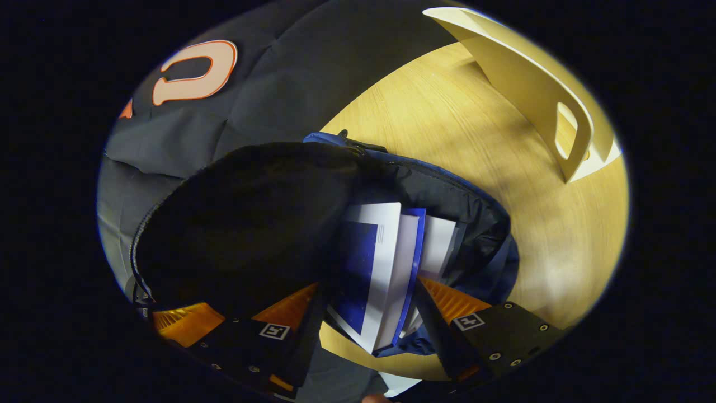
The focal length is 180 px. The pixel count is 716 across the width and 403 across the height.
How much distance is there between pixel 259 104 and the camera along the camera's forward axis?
38.1 cm

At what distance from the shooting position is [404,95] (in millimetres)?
310

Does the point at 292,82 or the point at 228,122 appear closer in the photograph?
the point at 292,82

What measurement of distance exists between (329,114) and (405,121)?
0.315 meters

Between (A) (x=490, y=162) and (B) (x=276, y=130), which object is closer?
(A) (x=490, y=162)

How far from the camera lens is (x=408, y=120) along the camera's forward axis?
0.963 feet

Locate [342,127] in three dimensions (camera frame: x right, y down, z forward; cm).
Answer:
(-5.1, -25.3, 47.0)

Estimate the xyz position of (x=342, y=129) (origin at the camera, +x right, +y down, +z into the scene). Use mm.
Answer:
(-49, -246, 465)

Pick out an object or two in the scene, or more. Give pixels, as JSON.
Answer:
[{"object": "blue-and-white book", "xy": [380, 268]}, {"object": "cut-out handle", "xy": [565, 134]}]

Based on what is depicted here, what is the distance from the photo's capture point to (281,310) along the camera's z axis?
90 mm

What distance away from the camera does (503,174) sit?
0.528ft

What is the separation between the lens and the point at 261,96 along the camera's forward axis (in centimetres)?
35.3

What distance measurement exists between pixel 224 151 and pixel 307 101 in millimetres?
340

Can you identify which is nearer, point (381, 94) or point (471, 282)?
point (471, 282)

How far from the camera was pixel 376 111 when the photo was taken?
14.54 inches

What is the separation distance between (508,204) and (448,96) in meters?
0.227

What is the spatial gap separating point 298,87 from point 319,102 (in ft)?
0.309

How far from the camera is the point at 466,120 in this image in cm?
20.4
